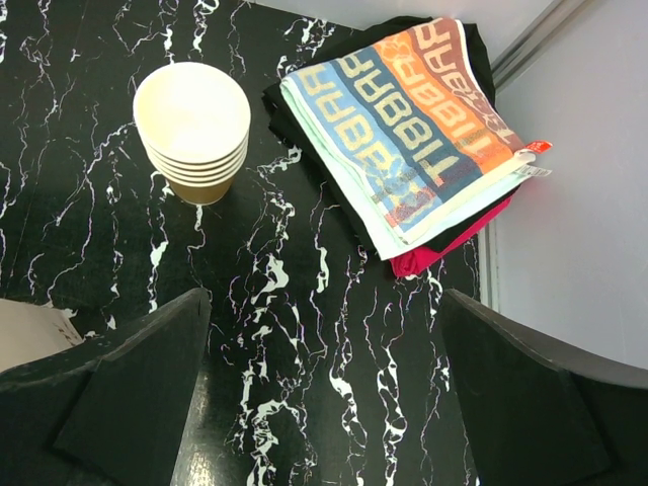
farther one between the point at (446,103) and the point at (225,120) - the point at (446,103)
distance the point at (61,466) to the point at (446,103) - 51.5 centimeters
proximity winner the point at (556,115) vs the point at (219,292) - the point at (219,292)
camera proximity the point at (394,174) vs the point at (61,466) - the point at (61,466)
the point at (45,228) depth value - 39.1 centimeters
